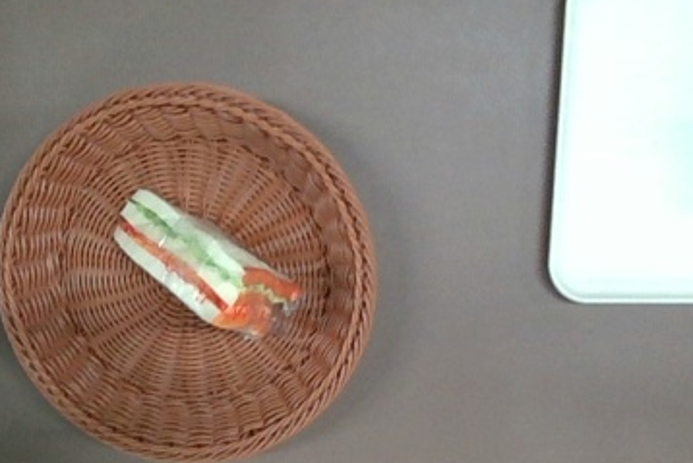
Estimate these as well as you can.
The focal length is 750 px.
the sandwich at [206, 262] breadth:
53 mm.
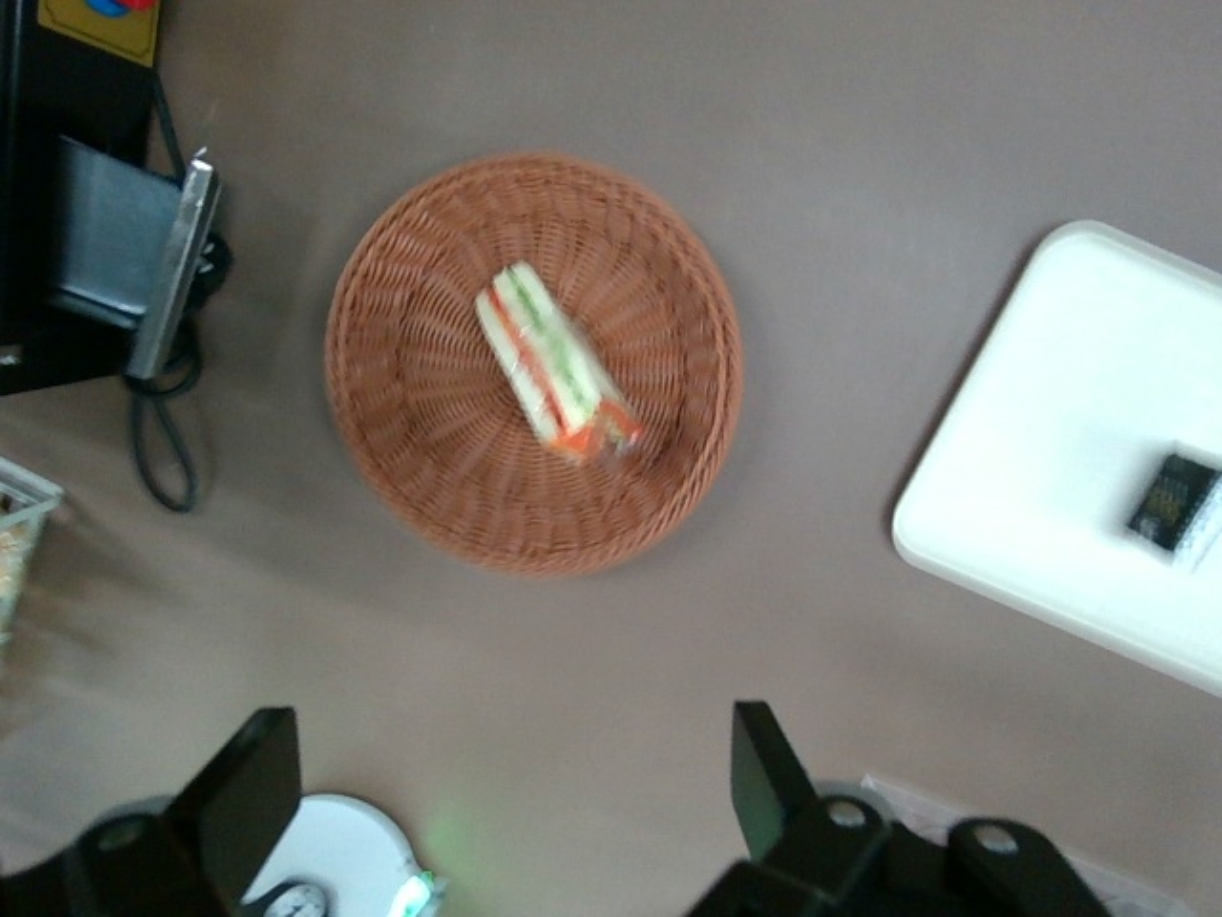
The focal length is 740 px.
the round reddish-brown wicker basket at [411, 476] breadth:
291 mm.
